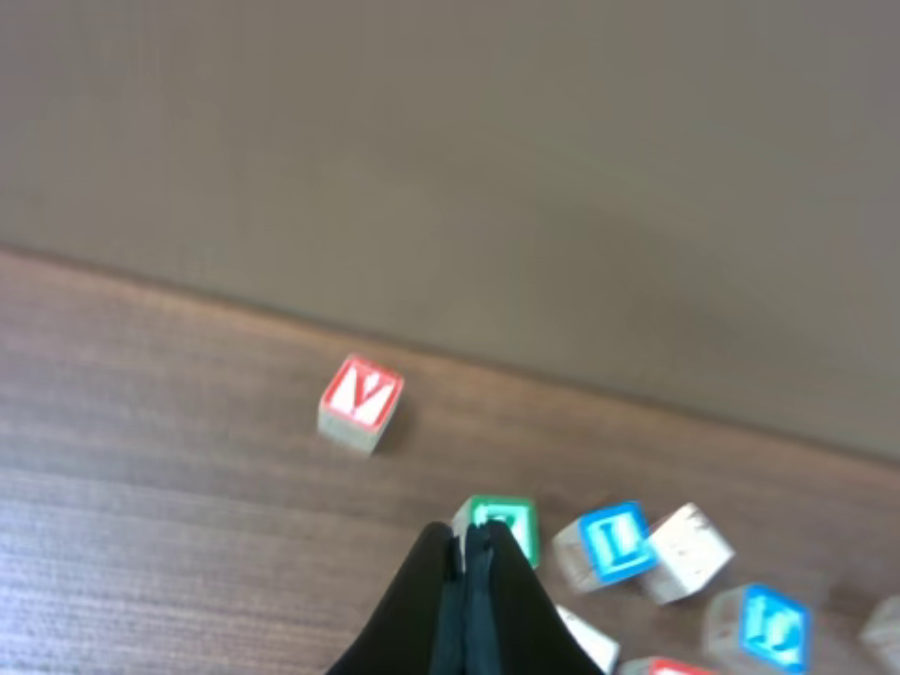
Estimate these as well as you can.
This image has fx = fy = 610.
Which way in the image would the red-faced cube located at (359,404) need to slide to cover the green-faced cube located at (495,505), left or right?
right
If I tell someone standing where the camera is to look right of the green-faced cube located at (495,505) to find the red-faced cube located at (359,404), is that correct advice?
no
